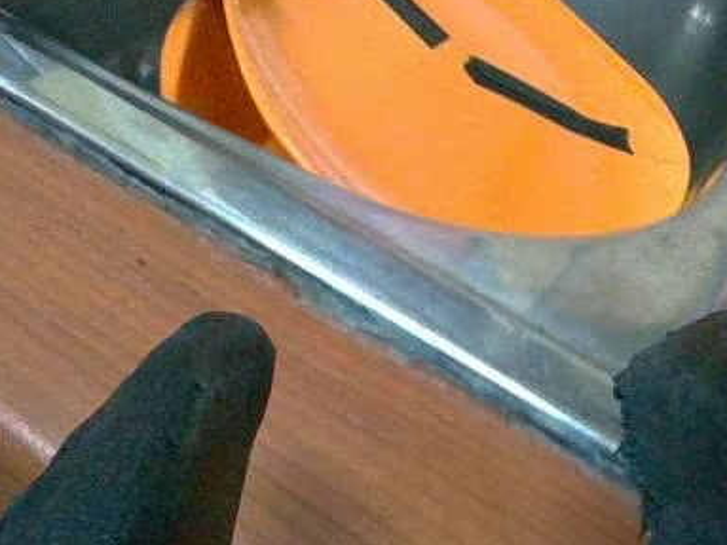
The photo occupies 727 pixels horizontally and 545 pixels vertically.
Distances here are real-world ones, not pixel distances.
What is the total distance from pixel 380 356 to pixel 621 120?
239mm

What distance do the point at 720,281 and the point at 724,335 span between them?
0.115 m

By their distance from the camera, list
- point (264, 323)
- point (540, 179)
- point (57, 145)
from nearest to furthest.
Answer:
point (264, 323) → point (57, 145) → point (540, 179)

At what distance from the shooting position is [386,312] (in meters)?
0.166

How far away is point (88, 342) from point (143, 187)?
47 mm

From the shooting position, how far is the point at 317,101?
0.279 m

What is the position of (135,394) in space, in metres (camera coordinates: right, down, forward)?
(-0.024, 0.013, 0.082)

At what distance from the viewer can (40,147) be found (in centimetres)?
19.7

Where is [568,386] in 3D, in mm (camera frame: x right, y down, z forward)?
(44, 25, 162)

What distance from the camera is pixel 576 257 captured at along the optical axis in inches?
7.78

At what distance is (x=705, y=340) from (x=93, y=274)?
0.419 feet

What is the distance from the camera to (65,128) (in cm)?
19.7

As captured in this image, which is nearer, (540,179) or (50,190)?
(50,190)

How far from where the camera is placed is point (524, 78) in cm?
35.0

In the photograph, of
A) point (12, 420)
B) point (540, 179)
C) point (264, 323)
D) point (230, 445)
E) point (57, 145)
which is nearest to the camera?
point (230, 445)

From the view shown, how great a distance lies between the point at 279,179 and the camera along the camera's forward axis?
195 millimetres

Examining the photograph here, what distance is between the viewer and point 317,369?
0.161 meters

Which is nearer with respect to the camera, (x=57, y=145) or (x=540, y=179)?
(x=57, y=145)

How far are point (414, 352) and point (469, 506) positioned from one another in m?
0.035

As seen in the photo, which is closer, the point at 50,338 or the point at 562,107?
the point at 50,338

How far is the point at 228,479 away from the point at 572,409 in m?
0.093

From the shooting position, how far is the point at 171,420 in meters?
0.077

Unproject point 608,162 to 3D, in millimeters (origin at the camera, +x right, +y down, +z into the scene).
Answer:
(108, -48, 330)
